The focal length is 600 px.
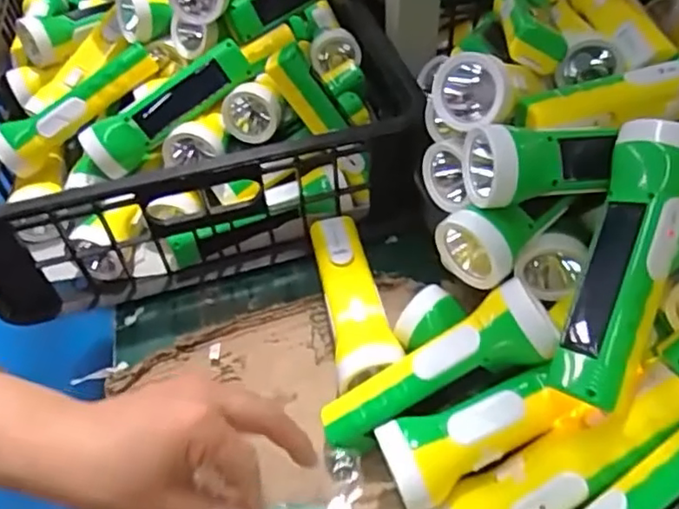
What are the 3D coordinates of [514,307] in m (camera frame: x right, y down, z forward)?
(0.112, 0.033, 0.392)

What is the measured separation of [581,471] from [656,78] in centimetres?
27.6

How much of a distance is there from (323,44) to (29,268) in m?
0.351

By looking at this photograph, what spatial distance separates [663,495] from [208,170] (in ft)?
1.155

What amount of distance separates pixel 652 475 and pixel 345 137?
0.299 metres

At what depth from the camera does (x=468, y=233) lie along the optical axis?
0.400 meters

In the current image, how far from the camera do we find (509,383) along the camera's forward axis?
0.390 m

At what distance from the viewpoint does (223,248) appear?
1.793 ft

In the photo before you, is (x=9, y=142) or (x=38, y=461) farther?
(x=9, y=142)

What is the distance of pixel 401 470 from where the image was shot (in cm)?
36.8

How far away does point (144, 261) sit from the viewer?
0.569 m

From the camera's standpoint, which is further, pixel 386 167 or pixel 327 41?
pixel 327 41

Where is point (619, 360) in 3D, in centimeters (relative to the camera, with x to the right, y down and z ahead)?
(15.5, 5.8, 34.1)

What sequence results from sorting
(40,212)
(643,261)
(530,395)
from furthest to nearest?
(40,212) > (530,395) > (643,261)

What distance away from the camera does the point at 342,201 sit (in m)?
0.539

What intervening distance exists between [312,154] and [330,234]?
76 mm

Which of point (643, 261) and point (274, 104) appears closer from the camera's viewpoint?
point (643, 261)

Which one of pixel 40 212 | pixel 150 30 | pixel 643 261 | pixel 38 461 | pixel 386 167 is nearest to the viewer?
pixel 38 461

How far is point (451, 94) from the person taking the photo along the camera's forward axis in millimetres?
397

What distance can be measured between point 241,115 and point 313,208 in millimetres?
110

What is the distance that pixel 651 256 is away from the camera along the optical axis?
1.122 feet

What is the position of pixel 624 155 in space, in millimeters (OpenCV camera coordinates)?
(175, -62, 364)

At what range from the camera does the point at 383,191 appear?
1.782 ft
